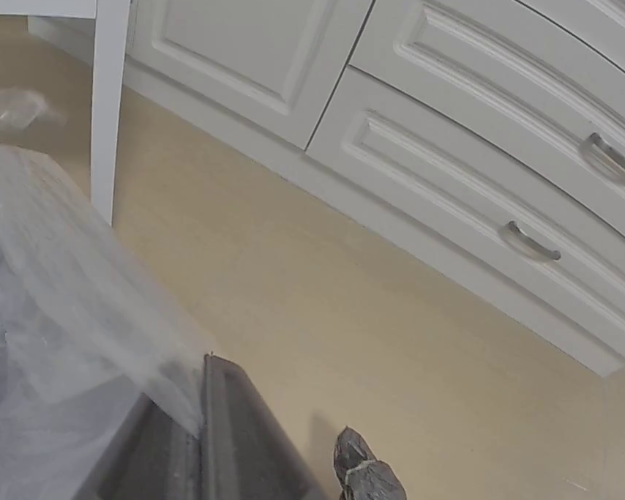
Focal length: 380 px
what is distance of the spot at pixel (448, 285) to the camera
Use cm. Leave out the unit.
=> 73.1
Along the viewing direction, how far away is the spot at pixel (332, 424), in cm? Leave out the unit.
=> 49.0
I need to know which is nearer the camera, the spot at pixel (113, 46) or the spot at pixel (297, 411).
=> spot at pixel (113, 46)
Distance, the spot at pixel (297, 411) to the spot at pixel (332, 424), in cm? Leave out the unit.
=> 4.9
